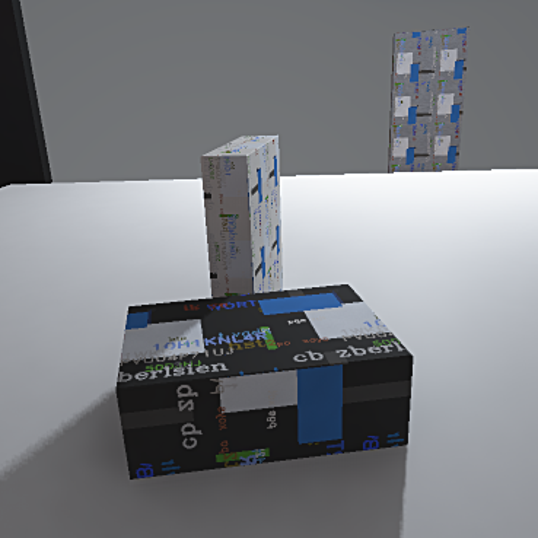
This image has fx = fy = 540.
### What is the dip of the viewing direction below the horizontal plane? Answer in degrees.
around 20 deg

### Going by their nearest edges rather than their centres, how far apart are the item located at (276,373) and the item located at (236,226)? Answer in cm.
around 3.3 cm

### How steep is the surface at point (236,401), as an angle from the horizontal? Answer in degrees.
around 90 deg

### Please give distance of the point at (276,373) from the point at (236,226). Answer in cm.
around 15.5 cm

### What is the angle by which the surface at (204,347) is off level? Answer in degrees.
around 0 deg

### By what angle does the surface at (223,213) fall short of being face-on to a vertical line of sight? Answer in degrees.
around 90 deg

